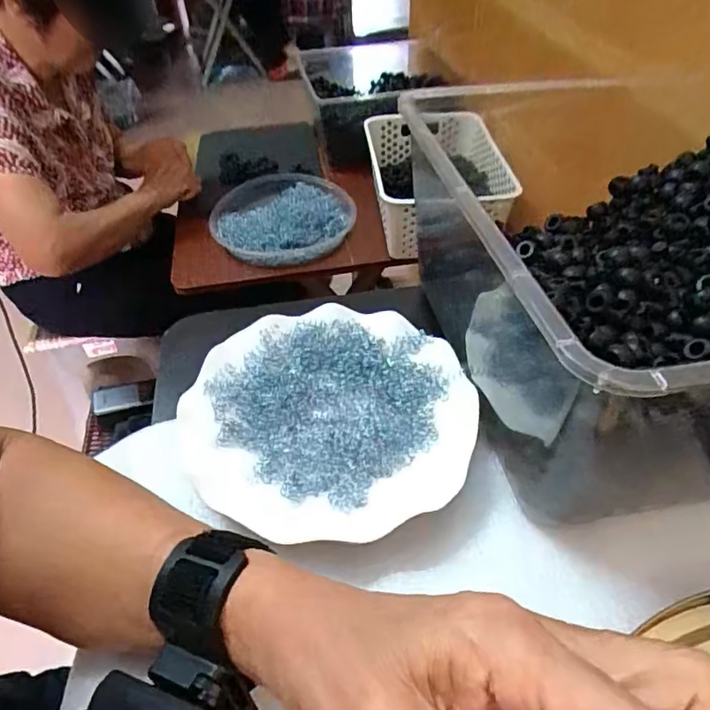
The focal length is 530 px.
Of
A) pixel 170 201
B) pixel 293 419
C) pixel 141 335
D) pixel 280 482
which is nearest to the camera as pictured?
pixel 280 482

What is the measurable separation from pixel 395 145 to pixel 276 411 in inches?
32.10

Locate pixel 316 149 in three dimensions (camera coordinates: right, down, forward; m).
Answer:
(-0.078, -0.420, 1.099)

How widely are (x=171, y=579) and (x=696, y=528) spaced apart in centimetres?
27.9

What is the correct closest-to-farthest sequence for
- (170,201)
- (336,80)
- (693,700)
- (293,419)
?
1. (693,700)
2. (293,419)
3. (170,201)
4. (336,80)

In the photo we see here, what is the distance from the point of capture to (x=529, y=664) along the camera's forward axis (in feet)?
0.440

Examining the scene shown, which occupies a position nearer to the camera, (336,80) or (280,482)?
(280,482)

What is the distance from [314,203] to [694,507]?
0.772 metres

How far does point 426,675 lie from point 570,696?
3.7cm

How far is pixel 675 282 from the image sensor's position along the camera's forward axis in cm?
35.5

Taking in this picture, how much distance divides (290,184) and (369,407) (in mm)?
731

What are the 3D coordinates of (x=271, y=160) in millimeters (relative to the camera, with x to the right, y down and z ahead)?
(-174, -407, 1123)

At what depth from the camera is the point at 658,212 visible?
0.404m

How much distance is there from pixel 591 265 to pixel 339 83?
39.91 inches

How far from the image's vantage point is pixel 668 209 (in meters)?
0.399

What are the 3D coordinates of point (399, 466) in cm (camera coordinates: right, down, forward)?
(2.7, 6.7, 32.0)

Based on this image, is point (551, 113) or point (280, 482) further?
point (551, 113)

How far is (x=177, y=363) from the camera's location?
45.63 inches

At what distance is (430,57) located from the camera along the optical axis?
1.245m

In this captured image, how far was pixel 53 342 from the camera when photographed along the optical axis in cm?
109.0

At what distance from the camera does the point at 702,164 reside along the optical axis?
1.363 feet

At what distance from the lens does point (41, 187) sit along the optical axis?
29.61 inches
